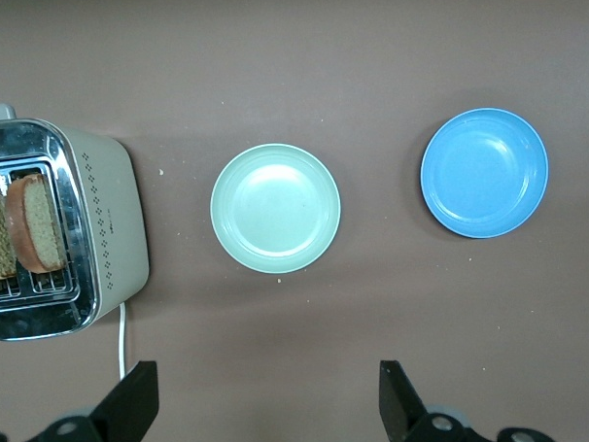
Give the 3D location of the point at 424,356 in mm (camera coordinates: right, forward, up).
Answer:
(217, 625, -226)

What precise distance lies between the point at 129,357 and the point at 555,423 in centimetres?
73.5

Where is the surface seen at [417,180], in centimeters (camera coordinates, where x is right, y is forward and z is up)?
(19.3, 59.3, 6.4)

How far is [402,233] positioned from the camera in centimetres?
60.2

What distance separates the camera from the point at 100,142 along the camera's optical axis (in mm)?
498

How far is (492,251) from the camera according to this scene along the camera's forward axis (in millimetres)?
606

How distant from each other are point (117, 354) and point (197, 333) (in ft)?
0.457

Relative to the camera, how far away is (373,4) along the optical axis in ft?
1.859

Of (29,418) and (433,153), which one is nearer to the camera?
(433,153)

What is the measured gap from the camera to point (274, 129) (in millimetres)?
584

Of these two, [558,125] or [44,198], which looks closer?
[44,198]

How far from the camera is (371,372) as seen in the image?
627 millimetres

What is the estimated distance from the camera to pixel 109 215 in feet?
1.554

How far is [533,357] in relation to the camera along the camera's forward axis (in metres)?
0.628

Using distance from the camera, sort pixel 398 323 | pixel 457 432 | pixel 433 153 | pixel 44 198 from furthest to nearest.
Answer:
pixel 398 323 → pixel 433 153 → pixel 44 198 → pixel 457 432

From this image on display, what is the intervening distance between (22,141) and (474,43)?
24.46 inches

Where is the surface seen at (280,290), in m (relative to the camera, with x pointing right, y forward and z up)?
(-0.023, 0.610, -0.114)

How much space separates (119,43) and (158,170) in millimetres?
198

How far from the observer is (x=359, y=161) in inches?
23.21

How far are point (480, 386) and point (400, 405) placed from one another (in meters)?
0.629

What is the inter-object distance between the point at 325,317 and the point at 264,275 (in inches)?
4.75

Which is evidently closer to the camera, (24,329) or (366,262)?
(24,329)

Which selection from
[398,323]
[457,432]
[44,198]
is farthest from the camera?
[398,323]
